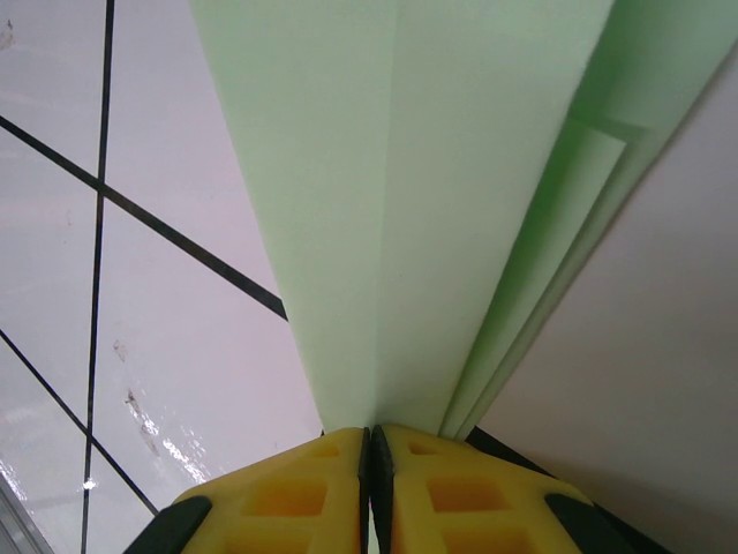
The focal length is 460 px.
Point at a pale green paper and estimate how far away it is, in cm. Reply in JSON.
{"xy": [585, 155], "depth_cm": 6.2}
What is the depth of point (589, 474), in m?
0.071
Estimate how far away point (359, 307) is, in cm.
9.0
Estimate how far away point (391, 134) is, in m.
0.079
